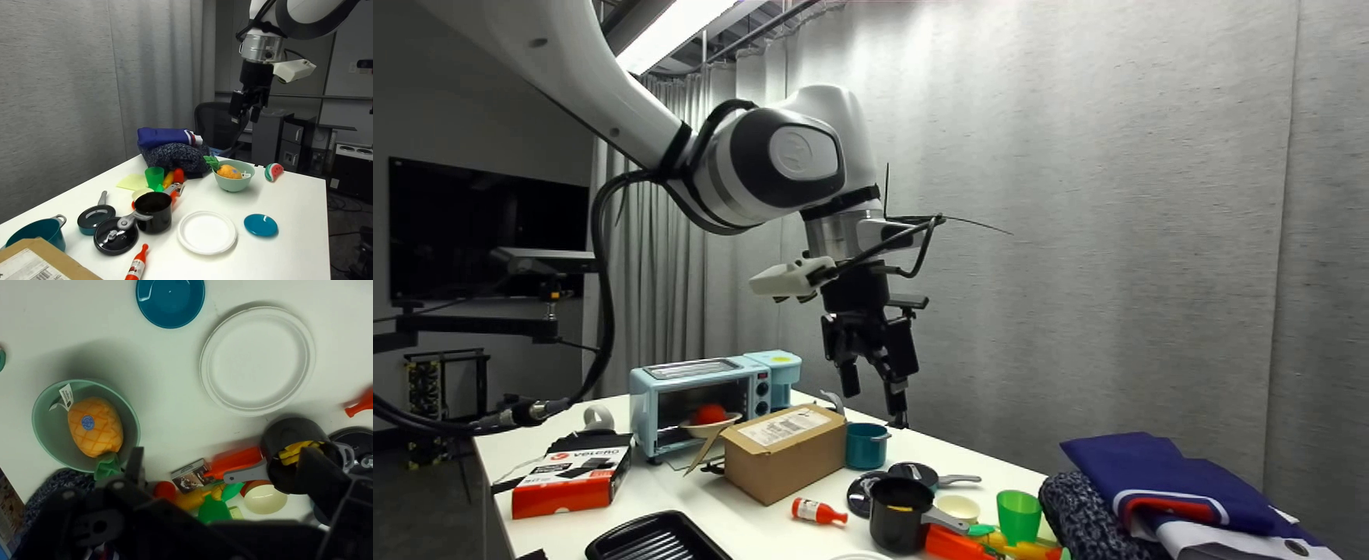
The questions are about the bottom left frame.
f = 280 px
- For the orange toy pineapple near [95, 430] and the black pot near [278, 434], which is farther from the camera? Answer in JSON.
- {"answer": "black pot"}
- I want to know how far the white tag near [66, 395] is from the camera. In m, please. Answer in JSON.
- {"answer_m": 0.430}
- Compute the depth of the small blue dish near [171, 303] in camera coordinates. In m, please. Answer in JSON.
- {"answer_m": 0.418}
- How much greater is the camera distance to the spot at pixel [42, 462] than to the white plate near [257, 361] (m)? Answer in JSON.
- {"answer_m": 0.101}
- How far is the black lid near [368, 447] from me, looking through this camera (m)? Answer in JSON.
- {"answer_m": 0.523}
- Tell me the distance between the camera and the spot at pixel [207, 541]. In m, please. Answer in JSON.
- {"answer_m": 0.078}
- Say the depth of the spot at pixel [59, 301]. In m, please. Answer in JSON.
- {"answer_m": 0.419}
